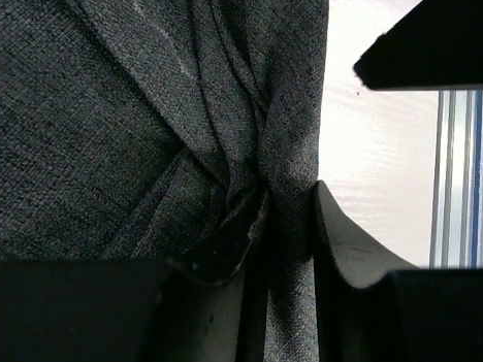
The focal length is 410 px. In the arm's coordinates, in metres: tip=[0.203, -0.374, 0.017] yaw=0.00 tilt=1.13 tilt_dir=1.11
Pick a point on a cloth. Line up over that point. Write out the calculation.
Cloth: pixel (135, 97)
Spot straight below the gripper: (265, 189)
Offset right in the picture ≈ -0.053 m
Offset up in the picture ≈ 0.029 m
Picture right, in the arm's axes = (cos(yaw), sin(yaw)) = (cos(0.00), sin(0.00)) = (1.000, 0.000)
Picture up, in the arm's axes = (-sin(yaw), cos(yaw)) = (0.000, 1.000)
Move = offset right × picture right + offset up × picture up = -0.053 × (1.000, 0.000) + 0.029 × (0.000, 1.000) = (-0.053, 0.029) m
Target = tip + move = (0.203, -0.374) + (-0.053, 0.029) = (0.150, -0.345) m
Length of the move = √((-0.053)² + 0.029²) = 0.060 m
Lined up already (within 0.02 m)? 0.060 ≥ 0.02, so no
